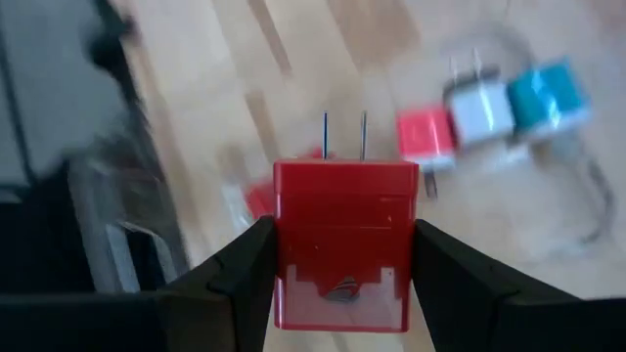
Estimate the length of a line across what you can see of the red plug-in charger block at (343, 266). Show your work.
Actual span ≈ 5.4 cm
Edges: (342, 331), (346, 162)
Span in the image = sqrt((346 - 342)^2 + (331 - 162)^2) = 169 px
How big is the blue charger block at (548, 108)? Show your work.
Actual span ≈ 3.4 cm
Edges: (534, 68), (557, 132)
Span in the image = sqrt((557 - 534)^2 + (132 - 68)^2) = 68 px
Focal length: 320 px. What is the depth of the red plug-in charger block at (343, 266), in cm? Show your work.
Distance = focal length * actual span / span in the image = 320 * 5.4 / 169 = 10.2 cm
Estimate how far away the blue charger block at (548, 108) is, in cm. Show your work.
Distance = focal length * actual span / span in the image = 320 * 3.4 / 68 = 16.0 cm
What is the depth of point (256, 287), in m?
0.075
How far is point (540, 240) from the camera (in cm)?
18.7
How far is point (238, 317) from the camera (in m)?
0.063
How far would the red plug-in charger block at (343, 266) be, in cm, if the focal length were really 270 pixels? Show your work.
Distance = focal length * actual span / span in the image = 270 * 5.4 / 169 = 8.6 cm
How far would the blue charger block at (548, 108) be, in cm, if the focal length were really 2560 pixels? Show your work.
Distance = focal length * actual span / span in the image = 2560 * 3.4 / 68 = 128.0 cm
